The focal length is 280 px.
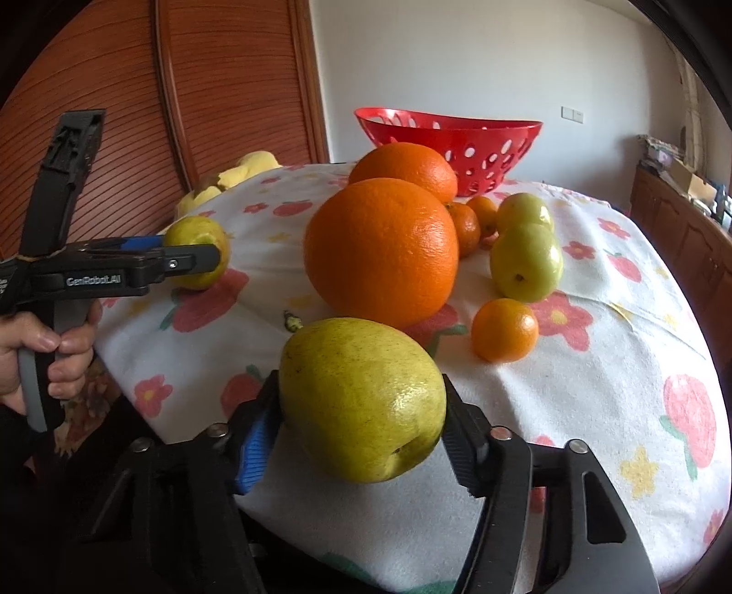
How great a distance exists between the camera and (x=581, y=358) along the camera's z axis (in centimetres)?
12.2

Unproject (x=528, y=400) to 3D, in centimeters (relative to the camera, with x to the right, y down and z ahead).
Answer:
(8.1, 4.7, 11.1)

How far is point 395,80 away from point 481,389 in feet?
7.255

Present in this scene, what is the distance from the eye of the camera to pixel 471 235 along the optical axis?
0.186 metres

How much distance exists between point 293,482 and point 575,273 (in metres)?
0.240

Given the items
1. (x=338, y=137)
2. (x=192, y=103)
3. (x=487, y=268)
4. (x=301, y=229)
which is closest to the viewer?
(x=487, y=268)

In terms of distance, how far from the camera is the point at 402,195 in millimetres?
117

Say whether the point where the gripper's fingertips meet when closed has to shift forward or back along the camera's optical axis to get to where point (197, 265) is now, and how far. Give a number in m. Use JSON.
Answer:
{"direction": "forward", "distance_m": 0.028}

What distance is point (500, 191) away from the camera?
1.042 ft

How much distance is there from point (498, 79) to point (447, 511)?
7.072 ft

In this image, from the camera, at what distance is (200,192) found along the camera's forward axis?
583 mm

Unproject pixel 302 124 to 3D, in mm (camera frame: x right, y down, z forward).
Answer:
(-265, -839, 1119)

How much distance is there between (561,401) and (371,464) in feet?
0.334

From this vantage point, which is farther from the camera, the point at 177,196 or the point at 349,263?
the point at 177,196

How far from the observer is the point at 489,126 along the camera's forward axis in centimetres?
34.1

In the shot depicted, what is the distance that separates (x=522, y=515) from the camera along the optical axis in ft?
0.131

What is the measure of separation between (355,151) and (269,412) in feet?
7.886

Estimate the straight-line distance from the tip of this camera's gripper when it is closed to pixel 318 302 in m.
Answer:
0.069

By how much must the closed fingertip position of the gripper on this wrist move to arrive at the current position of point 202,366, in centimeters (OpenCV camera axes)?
(-9.4, 0.2, 1.8)

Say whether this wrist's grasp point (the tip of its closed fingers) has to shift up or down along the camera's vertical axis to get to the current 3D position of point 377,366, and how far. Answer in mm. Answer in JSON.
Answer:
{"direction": "up", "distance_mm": 18}

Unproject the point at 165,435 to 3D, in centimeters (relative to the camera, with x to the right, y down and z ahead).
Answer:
(-10.2, 7.0, 11.1)

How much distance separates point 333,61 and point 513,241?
2.370 meters

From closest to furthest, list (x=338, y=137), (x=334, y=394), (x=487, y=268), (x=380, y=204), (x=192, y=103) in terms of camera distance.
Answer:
(x=334, y=394) < (x=380, y=204) < (x=487, y=268) < (x=192, y=103) < (x=338, y=137)

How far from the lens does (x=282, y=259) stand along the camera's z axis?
227mm

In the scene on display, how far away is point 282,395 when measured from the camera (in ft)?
0.290

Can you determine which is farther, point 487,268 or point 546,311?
point 487,268
